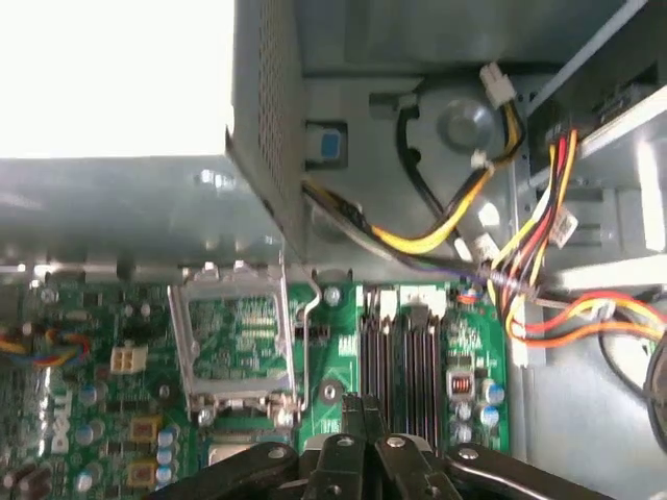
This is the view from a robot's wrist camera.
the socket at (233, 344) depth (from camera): 19 cm
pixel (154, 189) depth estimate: 7 cm
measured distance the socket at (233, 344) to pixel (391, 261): 8 cm
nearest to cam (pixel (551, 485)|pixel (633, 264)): pixel (551, 485)
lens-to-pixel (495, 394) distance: 18 cm
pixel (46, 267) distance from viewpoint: 20 cm
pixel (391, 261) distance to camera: 20 cm
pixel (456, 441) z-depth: 18 cm
